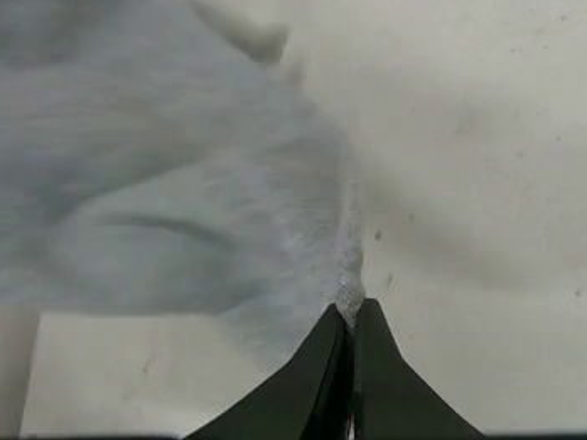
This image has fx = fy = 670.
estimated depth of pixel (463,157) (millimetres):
319
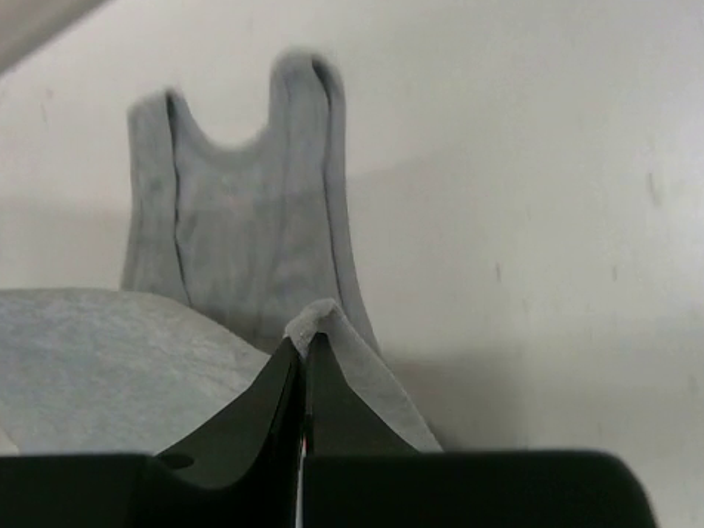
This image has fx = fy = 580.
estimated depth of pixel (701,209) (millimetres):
246
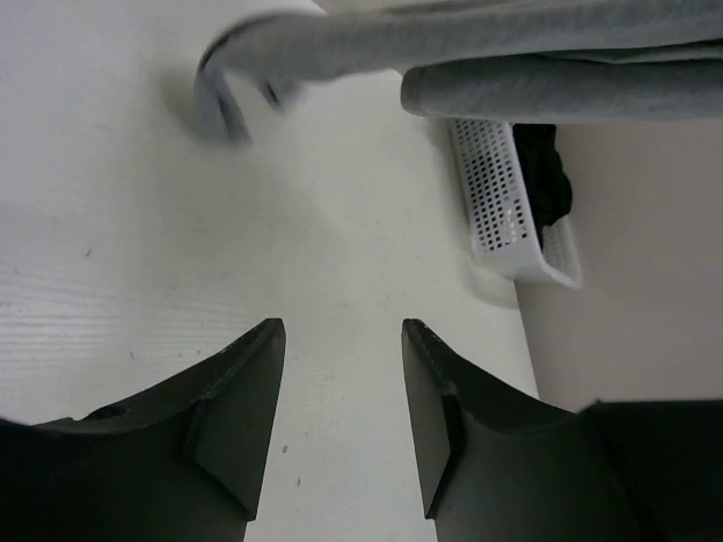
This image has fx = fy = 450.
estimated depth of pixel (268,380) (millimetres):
128
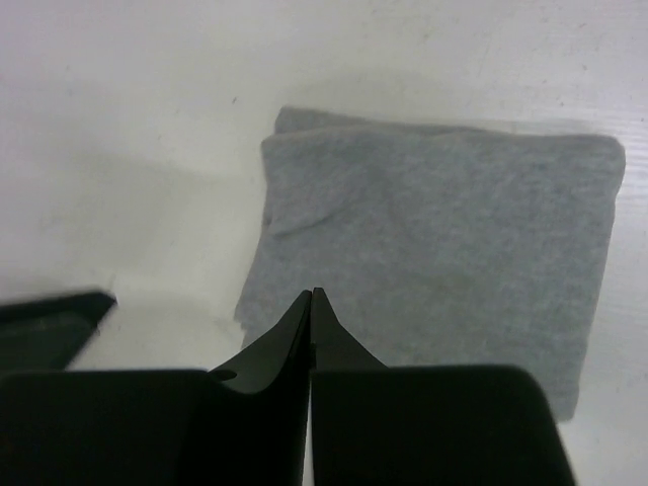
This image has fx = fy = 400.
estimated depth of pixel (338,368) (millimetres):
78
